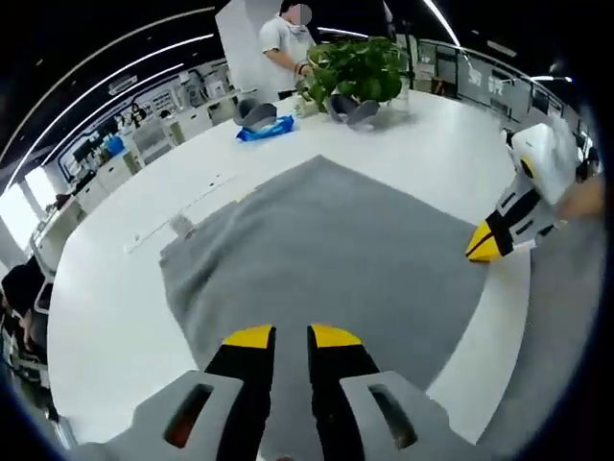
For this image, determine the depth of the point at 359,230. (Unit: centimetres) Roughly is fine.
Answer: Somewhere near 25 centimetres.
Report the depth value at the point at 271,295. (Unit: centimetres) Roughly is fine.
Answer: 21 centimetres.
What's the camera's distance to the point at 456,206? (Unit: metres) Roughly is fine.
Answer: About 0.25 metres from the camera.
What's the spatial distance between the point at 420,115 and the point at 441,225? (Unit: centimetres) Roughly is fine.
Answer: I'd say 64 centimetres.
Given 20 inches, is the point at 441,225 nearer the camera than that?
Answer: Yes
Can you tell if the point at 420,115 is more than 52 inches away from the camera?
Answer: No
